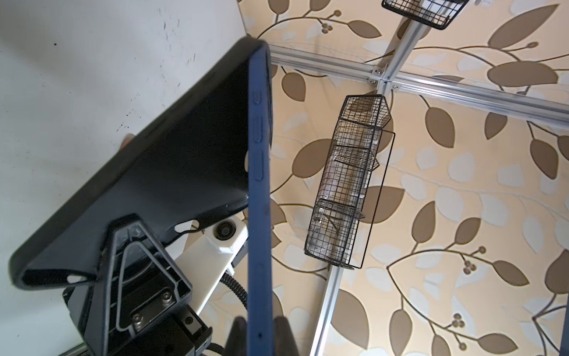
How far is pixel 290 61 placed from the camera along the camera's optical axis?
2.543 ft

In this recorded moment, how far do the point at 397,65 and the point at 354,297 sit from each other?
569mm

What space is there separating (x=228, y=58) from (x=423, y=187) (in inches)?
28.53

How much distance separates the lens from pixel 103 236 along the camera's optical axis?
0.117 m

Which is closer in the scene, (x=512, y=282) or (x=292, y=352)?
(x=292, y=352)

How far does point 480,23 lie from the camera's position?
0.552 m

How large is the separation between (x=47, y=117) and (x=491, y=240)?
2.989ft

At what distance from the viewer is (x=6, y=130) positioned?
0.681 feet

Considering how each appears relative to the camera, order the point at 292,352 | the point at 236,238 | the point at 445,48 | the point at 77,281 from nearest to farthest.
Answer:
the point at 292,352 → the point at 77,281 → the point at 236,238 → the point at 445,48

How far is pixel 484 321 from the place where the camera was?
0.638 meters

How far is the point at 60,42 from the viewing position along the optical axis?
0.784 ft

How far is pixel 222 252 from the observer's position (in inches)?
8.60

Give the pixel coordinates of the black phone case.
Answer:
(158, 184)

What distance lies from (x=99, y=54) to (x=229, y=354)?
13.86 inches

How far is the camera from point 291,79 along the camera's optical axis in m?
0.788

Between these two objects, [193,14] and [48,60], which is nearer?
[48,60]

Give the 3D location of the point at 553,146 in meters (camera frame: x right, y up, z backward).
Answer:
(0.694, 0.074, -0.715)

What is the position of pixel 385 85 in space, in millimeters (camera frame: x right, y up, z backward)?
(276, 238, -729)
